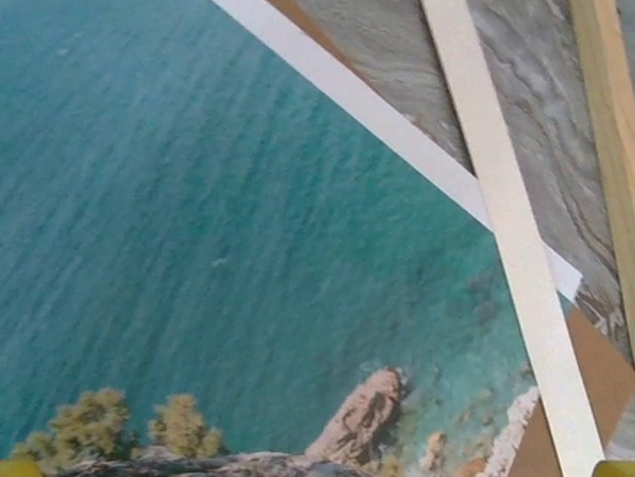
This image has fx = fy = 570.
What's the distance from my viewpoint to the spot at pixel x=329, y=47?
0.237 metres
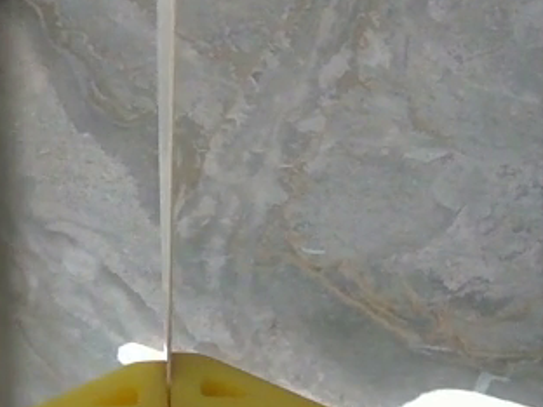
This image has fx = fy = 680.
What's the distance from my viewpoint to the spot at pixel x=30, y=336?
0.357 metres
